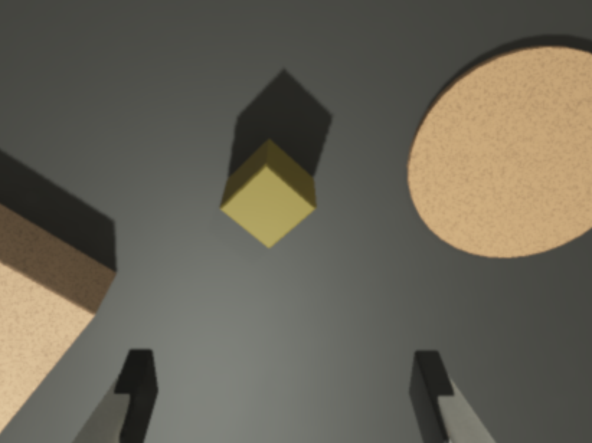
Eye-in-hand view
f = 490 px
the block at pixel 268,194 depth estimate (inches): 8.0
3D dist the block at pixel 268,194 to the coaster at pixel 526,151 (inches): 4.6
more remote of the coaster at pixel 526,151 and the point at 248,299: point at 248,299
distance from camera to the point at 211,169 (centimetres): 22.9
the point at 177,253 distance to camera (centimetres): 25.4
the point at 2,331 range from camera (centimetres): 23.6
